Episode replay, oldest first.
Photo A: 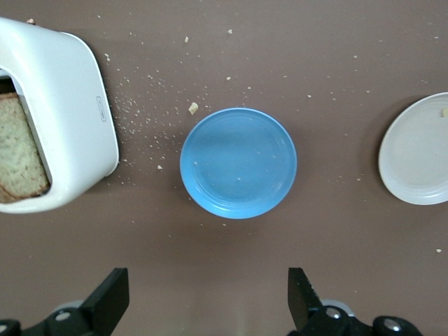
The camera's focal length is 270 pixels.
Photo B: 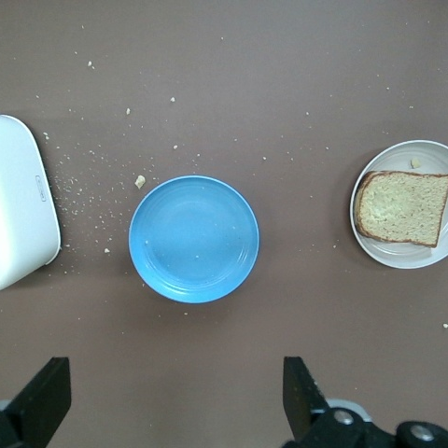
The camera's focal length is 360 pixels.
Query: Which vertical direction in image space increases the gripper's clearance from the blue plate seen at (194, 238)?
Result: down
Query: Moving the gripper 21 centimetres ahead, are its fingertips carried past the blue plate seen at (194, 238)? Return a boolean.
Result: False
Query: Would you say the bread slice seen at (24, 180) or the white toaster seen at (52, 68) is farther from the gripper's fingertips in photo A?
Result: white toaster
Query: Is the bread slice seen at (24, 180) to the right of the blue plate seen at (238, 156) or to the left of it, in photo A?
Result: left
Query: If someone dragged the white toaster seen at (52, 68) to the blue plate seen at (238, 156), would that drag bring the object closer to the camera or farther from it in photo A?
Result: farther
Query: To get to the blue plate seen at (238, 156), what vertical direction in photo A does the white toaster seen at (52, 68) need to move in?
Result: down
